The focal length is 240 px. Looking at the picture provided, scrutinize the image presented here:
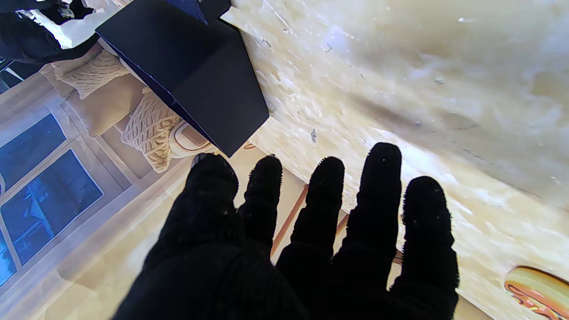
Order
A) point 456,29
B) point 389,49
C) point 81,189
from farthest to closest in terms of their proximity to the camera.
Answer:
point 81,189
point 389,49
point 456,29

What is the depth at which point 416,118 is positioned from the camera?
0.14 m

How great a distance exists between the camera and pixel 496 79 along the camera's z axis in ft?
0.30

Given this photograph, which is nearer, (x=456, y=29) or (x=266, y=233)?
(x=456, y=29)

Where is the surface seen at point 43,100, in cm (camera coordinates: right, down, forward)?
(-86.2, -23.0, 86.4)

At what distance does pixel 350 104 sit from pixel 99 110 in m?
0.86

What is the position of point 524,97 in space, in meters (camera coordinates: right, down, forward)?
(0.092, -0.025, 0.091)

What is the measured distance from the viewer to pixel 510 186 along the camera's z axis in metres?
0.13

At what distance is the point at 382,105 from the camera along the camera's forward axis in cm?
15.0

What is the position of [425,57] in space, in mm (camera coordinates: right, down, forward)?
(63, -47, 106)

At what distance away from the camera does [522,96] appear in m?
0.09

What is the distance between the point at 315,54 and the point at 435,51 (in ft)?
0.24

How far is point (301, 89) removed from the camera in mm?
205

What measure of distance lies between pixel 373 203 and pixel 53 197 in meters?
0.81

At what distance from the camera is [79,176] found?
0.63 m

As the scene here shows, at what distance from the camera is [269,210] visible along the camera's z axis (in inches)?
5.07

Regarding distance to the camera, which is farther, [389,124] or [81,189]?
[81,189]

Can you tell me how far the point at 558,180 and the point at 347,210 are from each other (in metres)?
0.32

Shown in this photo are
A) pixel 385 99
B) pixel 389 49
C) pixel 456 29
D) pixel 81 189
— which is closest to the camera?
pixel 456 29

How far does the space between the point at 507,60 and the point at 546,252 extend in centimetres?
14.2

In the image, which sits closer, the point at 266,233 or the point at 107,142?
the point at 266,233

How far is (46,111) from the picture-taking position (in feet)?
2.72

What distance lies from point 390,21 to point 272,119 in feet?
0.72
